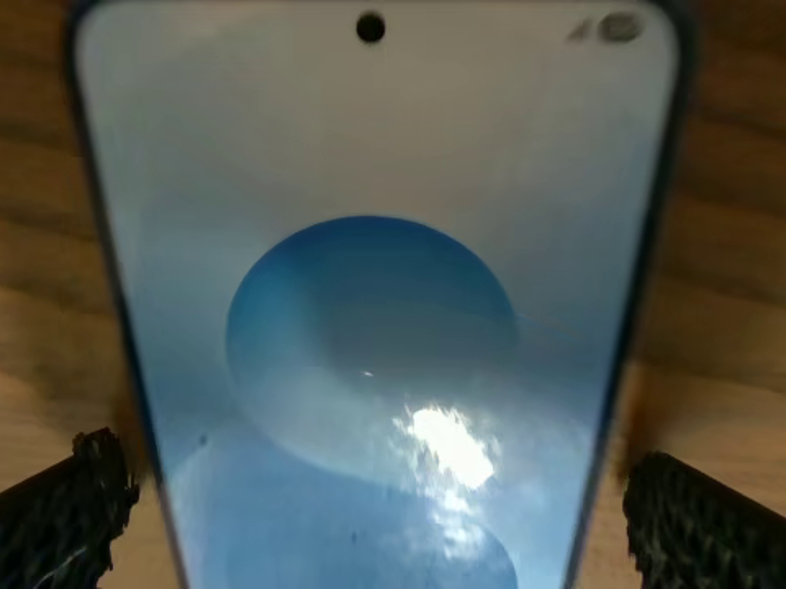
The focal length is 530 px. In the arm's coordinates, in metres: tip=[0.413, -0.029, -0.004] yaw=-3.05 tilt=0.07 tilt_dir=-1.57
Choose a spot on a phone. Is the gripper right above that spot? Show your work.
Phone: at (374, 311)
Spot straight below the gripper: (372, 483)
Error right in the image ≈ -0.001 m
Error up in the image ≈ 0.036 m
Image right, in the arm's axes = (cos(yaw), sin(yaw)) = (cos(-3.05), sin(-3.05)) = (-0.996, -0.091)
Image up, in the arm's axes = (-sin(yaw), cos(yaw)) = (0.091, -0.996)
Move = error right × image right + error up × image up = -0.001 × (-0.996, -0.091) + 0.036 × (0.091, -0.996) = (0.004, -0.036) m
Target = tip + move = (0.413, -0.029) + (0.004, -0.036) = (0.417, -0.065) m
Length of the move = √(0.004² + (-0.036)²) = 0.036 m
Lined up (within 0.02 m)? 0.036 ≥ 0.02, so no
